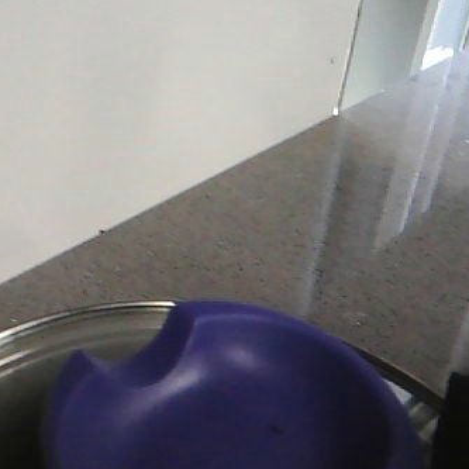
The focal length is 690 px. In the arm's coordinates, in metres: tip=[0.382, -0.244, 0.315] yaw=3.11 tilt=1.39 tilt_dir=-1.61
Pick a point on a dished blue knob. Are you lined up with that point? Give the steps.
Dished blue knob: at (264, 417)
Where the gripper would land, going straight down: (176, 424)
Offset right in the picture ≈ 0.015 m
Offset up in the picture ≈ 0.001 m
Picture right, in the arm's axes = (cos(yaw), sin(yaw)) = (cos(3.11), sin(3.11)) = (-1.000, 0.032)
Picture up, in the arm's axes = (-sin(yaw), cos(yaw)) = (-0.032, -1.000)
Move = offset right × picture right + offset up × picture up = 0.015 × (-1.000, 0.032) + 0.001 × (-0.032, -1.000) = (-0.015, -0.001) m
Target = tip + move = (0.382, -0.244) + (-0.015, -0.001) = (0.367, -0.245) m
Distance to move = √((-0.015)² + (-0.001)²) = 0.015 m
Lined up (within 0.02 m)? 0.015 < 0.02, so yes
